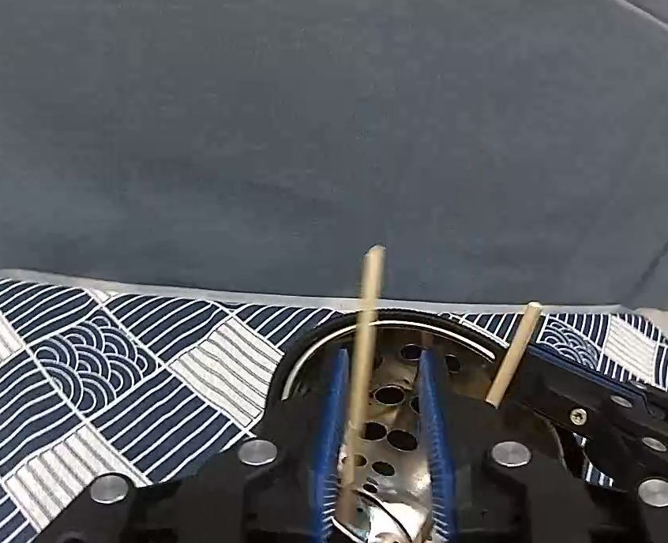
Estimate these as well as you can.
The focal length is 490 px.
<question>Give me the depth of point [571, 414]. Reply in plain English.</question>
<answer>From the viewpoint of this photo, point [571, 414] is 0.127 m away.</answer>
<question>Who is nearer to the camera, point [323, 492] or point [409, 5]? Reply in plain English.</question>
<answer>Of point [323, 492] and point [409, 5], the camera is closer to point [323, 492].</answer>
<question>I want to know how far point [257, 523] is from the camera. Reply in plain English.</question>
<answer>The distance from the camera to point [257, 523] is 0.072 m.</answer>
<question>Please give distance of point [5, 318] from point [571, 414]. Reply in plain English.</question>
<answer>The actual distance between point [5, 318] and point [571, 414] is close to 0.367 m.</answer>
<question>distance from camera to point [5, 318]? Reply in plain English.</question>
<answer>In camera coordinates, point [5, 318] has a depth of 0.308 m.</answer>
<question>Is point [347, 205] nearer than 0.88 m to the camera or not? (yes/no)</question>
<answer>yes</answer>
<question>So how far away from us is point [46, 1] in this picture? Reply in plain English.</question>
<answer>Measured from the camera, point [46, 1] is 0.219 m away.</answer>
